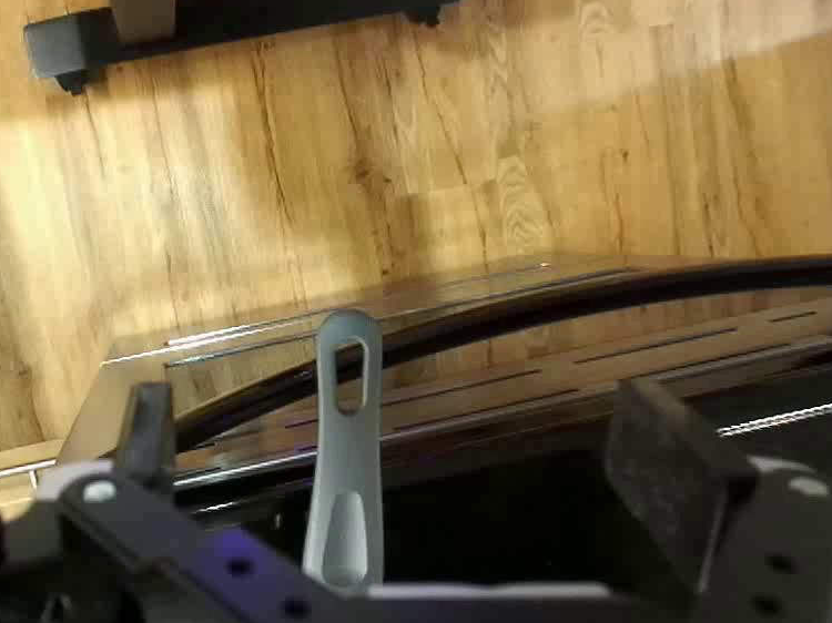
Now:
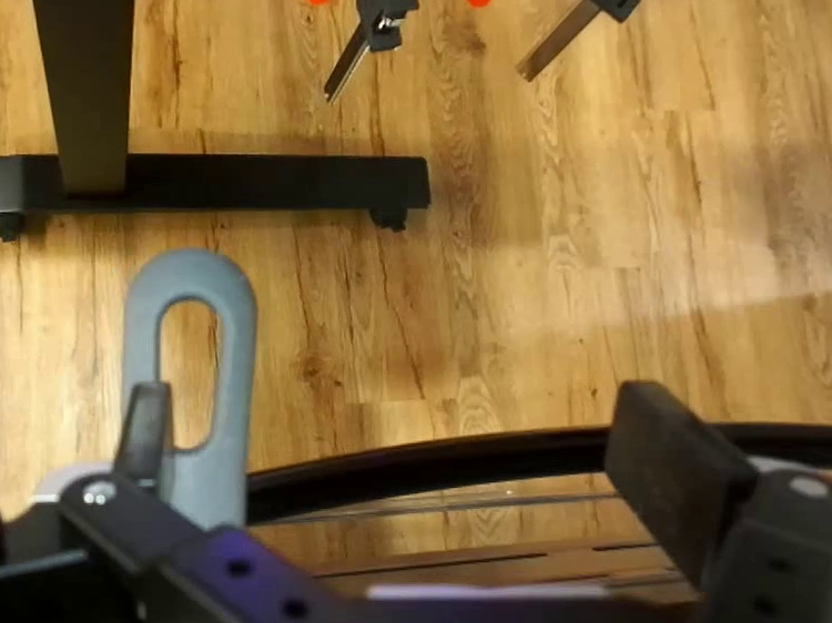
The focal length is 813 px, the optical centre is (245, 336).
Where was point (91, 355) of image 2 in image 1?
[167, 186]
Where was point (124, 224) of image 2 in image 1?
[176, 59]
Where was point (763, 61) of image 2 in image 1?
out of view
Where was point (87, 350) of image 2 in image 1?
[162, 183]
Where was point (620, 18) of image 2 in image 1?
out of view
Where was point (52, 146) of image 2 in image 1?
out of view
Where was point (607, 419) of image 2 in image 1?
[637, 178]
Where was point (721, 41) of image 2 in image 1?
out of view
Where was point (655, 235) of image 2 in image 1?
out of view
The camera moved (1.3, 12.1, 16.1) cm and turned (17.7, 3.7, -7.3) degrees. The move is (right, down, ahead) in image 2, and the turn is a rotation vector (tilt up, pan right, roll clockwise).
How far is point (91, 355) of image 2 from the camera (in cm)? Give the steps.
Same point in image 1: (167, 186)
Lens distortion: small
With the camera's turn undone = (167, 186) rotated by (-17.7, -3.7, 7.3) degrees = (118, 427)
Shift in y = 427 - 355 = 72 px
Pixels from centre = 427 - 336 = 91 px
Depth = (focal length * move down - pixels from centre * move ahead) / shift = (813 * 12.1 - 91 * 16.1) / 72 = (9837.3 - 1465.1) / 72 = 8372.2 / 72 = 116.3 cm
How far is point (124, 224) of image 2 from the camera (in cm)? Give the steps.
Same point in image 1: (176, 59)
Lens distortion: small
With the camera's turn undone = (176, 59) rotated by (-17.7, -3.7, 7.3) degrees = (146, 309)
Shift in y = 309 - 224 = 85 px
Pixels from centre = 309 - 336 = -27 px
Depth = (focal length * move down - pixels from centre * move ahead) / shift = (813 * 12.1 - (-27) * 16.1) / 85 = (9837.3 - (-434.7)) / 85 = 10272 / 85 = 120.8 cm
